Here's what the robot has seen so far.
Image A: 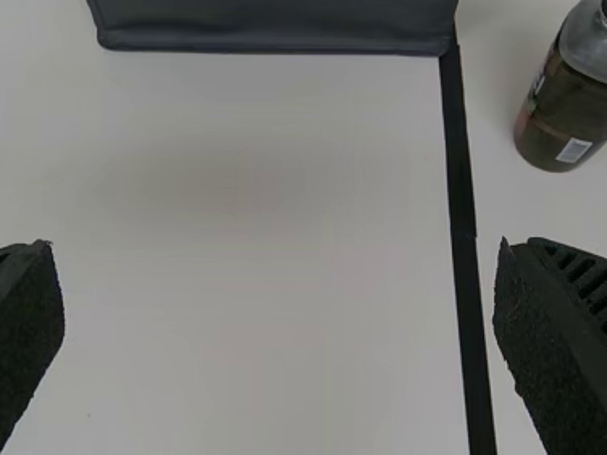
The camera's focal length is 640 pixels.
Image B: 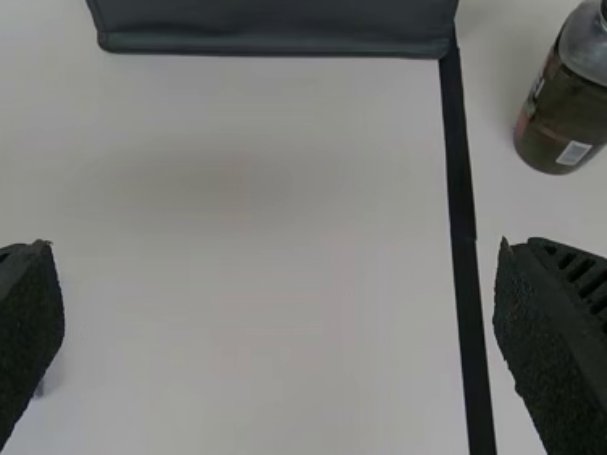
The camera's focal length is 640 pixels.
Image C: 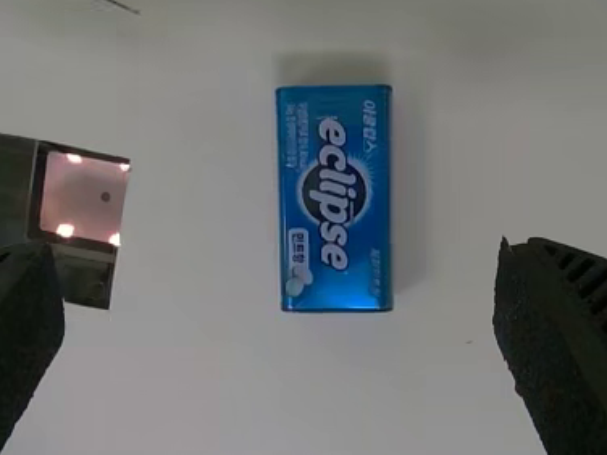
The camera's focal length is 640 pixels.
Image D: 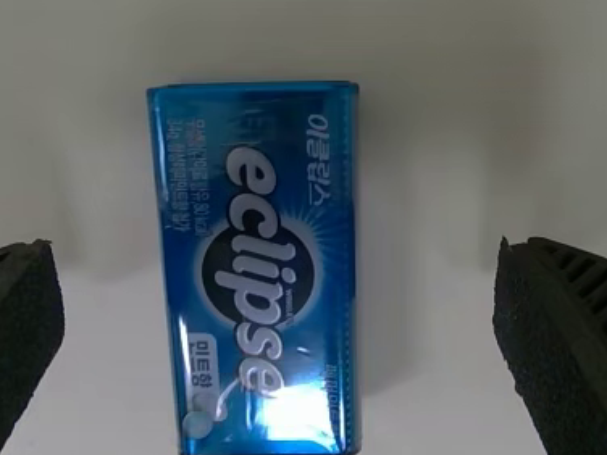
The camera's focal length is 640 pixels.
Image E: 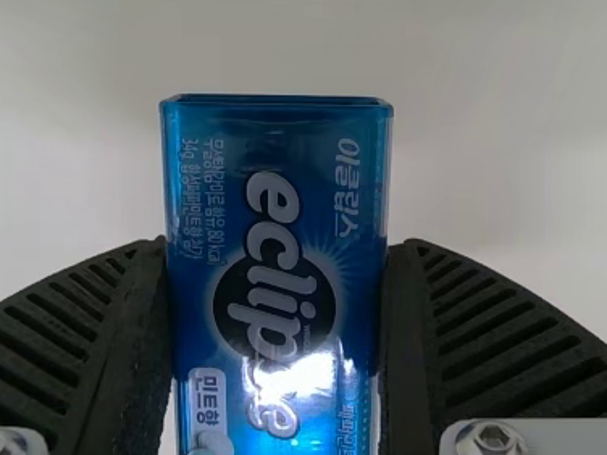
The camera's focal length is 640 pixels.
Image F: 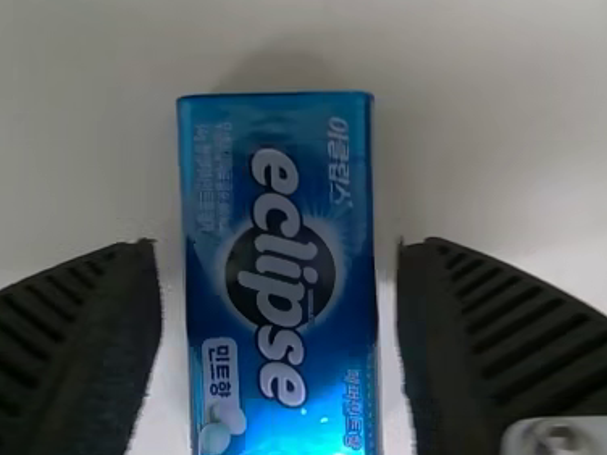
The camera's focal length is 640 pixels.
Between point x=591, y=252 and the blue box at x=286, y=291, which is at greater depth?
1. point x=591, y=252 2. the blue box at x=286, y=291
1
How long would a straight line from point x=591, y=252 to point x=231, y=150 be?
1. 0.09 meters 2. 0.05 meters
1
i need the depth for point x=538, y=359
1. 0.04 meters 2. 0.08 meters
2
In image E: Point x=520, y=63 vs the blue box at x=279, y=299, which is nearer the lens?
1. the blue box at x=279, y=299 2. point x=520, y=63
1
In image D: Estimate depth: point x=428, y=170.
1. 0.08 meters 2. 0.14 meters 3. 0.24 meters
2
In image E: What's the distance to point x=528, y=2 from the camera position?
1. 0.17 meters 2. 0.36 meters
1
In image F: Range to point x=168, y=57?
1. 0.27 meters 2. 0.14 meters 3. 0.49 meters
2
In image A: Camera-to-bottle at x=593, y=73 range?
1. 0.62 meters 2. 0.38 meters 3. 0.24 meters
2
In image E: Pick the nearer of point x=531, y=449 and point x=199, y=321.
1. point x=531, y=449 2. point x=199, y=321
1
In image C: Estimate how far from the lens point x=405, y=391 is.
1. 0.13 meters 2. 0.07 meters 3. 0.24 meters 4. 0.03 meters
3
